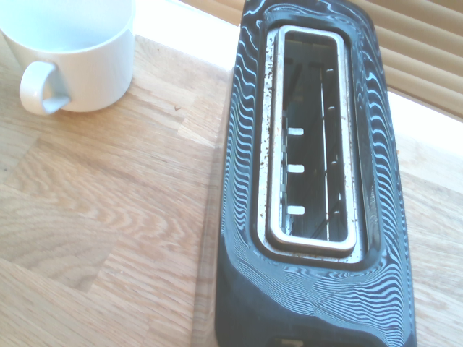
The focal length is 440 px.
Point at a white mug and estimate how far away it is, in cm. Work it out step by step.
Position in the image: (58, 64)
Endpoints: (16, 57), (133, 57)
Size in the image = 133 - 16 = 117 px
True size ≈ 8.6 cm
Depth = focal length · true size / size in the image = 440 · 8.6 / 117 = 32.3 cm
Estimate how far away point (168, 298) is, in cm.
30.3
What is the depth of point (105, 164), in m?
0.347
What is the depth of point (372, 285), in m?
0.173
